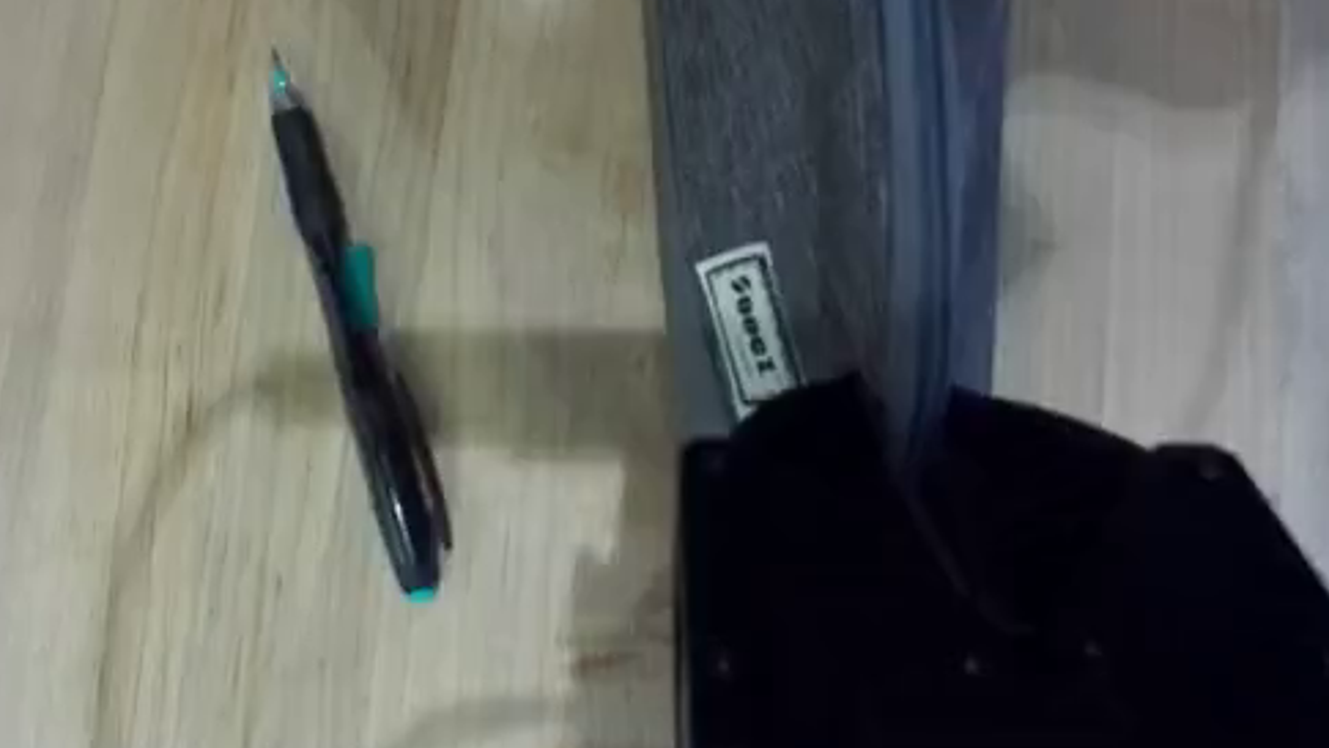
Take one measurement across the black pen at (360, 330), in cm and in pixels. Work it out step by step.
True size: about 14.1 cm
Edge pixels: (289, 75), (433, 592)
Size in pixels = sqrt((433 - 289)^2 + (592 - 75)^2) = 537 px
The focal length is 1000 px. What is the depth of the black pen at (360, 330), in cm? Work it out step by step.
Depth = focal length * true size / size in pixels = 1000 * 14.1 / 537 = 26.3 cm
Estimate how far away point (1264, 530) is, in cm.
14.2
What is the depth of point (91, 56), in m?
0.268
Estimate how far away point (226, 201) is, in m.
0.264
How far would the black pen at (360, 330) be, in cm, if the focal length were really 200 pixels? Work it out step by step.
Depth = focal length * true size / size in pixels = 200 * 14.1 / 537 = 5.3 cm
